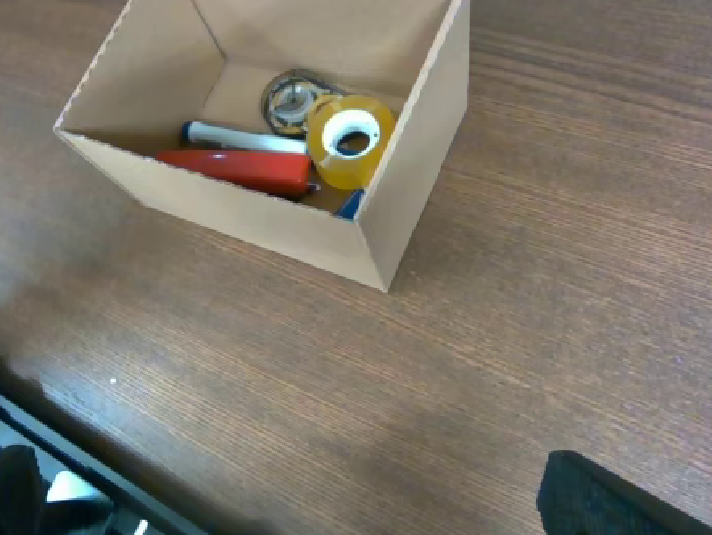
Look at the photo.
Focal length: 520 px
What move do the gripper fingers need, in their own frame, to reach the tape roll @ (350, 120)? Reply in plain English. 3 cm to the right, 3 cm up and 26 cm forward in the hand's frame.
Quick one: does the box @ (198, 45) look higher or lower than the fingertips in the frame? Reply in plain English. The box @ (198, 45) is higher in the frame.
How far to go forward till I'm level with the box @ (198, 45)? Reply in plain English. Close to 33 cm.
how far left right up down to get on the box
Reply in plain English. Correction is 7 cm to the left and 7 cm up.
